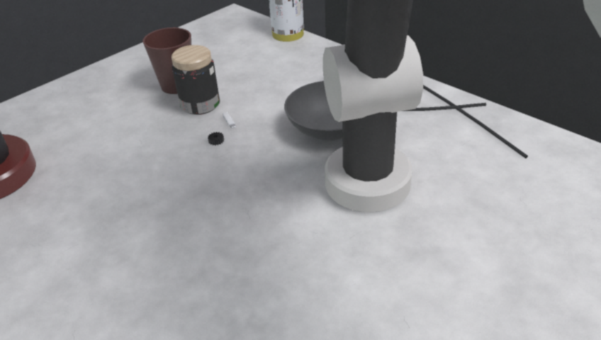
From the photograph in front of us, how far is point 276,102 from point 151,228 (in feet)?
1.092

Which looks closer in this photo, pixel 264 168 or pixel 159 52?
pixel 264 168

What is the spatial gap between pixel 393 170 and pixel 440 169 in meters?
0.090

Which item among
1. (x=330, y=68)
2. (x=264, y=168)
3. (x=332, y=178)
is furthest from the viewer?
(x=264, y=168)

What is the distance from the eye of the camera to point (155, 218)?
0.772 metres

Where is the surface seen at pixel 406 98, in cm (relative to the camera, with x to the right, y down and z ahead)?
(12.3, -8.4, 67.2)

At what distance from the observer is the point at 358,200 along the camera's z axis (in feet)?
2.444

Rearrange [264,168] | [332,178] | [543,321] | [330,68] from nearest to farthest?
1. [543,321]
2. [330,68]
3. [332,178]
4. [264,168]

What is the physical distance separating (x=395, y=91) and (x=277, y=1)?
0.524 metres

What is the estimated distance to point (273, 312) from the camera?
64.3 centimetres

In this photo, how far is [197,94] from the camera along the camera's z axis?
3.059 feet

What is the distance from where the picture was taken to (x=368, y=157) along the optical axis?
0.730 meters

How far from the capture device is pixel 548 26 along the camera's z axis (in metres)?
1.153

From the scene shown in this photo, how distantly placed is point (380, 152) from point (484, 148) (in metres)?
0.214

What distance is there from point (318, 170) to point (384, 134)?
0.151m

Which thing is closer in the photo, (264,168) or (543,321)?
(543,321)

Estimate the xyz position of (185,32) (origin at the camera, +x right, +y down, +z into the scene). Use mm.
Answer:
(-200, -238, 1006)

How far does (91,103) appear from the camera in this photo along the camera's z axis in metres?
1.011

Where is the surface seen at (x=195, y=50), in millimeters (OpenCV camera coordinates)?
(-168, -192, 930)

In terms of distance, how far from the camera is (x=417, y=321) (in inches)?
24.55

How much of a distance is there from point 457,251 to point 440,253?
21mm

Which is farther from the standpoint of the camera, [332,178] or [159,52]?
[159,52]

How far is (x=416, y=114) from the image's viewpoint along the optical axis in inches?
36.71
